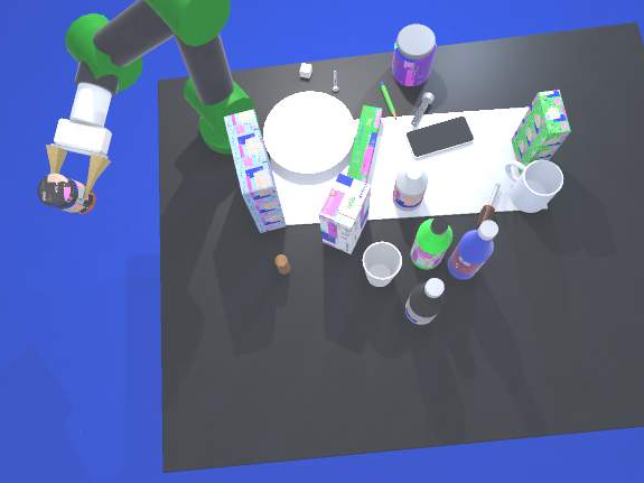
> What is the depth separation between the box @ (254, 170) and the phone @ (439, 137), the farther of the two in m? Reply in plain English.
Depth difference is 0.227 m.
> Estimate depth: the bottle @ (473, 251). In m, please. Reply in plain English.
The depth is 0.992 m.
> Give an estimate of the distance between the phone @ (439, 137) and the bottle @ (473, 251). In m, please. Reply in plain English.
My estimate is 0.343 m.
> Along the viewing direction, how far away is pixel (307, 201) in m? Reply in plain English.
It's 1.207 m away.
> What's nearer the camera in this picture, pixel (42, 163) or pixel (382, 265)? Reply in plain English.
It's pixel (382, 265).
